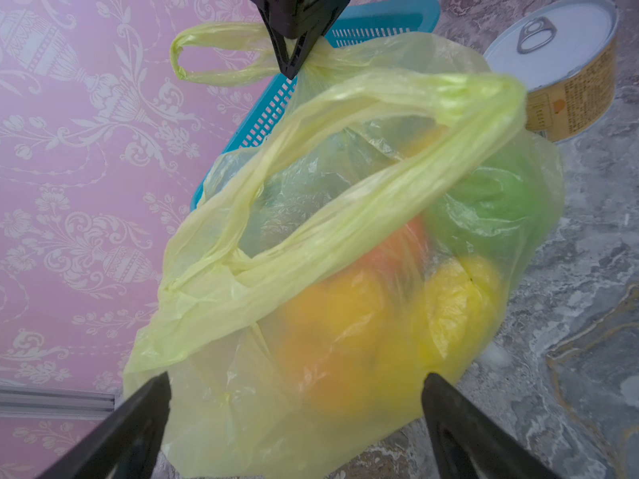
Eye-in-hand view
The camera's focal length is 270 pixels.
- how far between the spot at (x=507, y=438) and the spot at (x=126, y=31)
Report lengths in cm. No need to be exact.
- Roughly 68 cm.
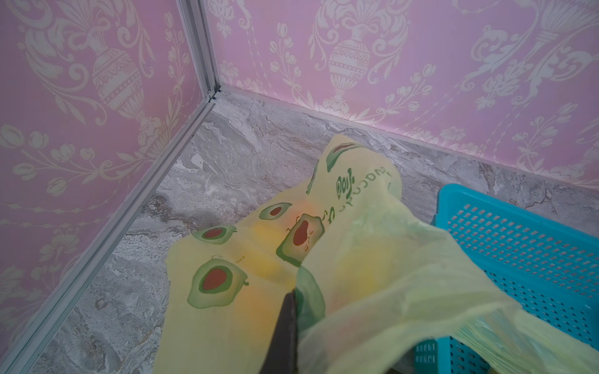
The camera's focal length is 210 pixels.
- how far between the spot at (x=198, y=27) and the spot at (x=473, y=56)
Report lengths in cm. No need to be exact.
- Roughly 53 cm.
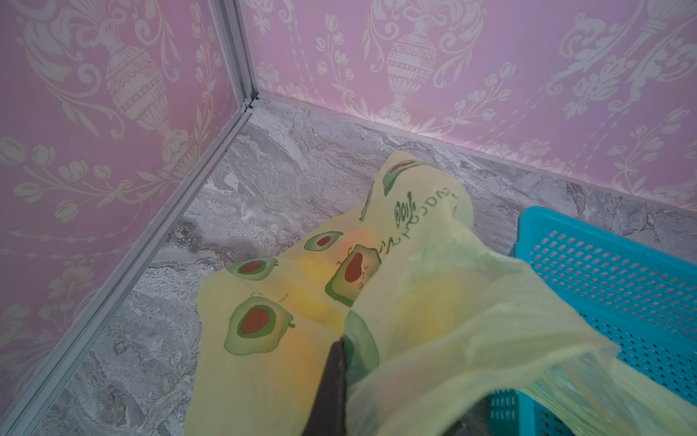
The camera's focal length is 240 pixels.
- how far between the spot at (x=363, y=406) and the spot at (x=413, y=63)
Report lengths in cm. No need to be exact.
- Roughly 47 cm.
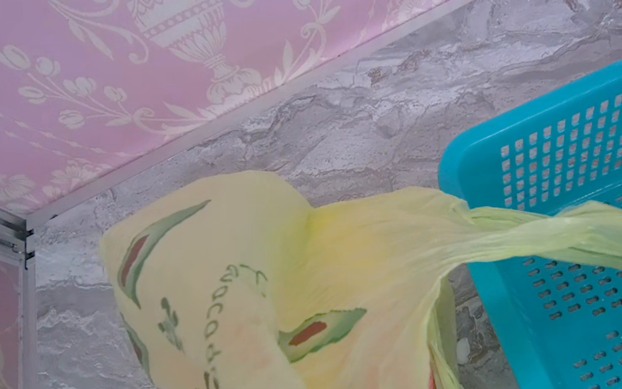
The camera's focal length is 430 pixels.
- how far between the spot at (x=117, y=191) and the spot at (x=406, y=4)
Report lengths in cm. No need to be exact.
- Roughly 38 cm.
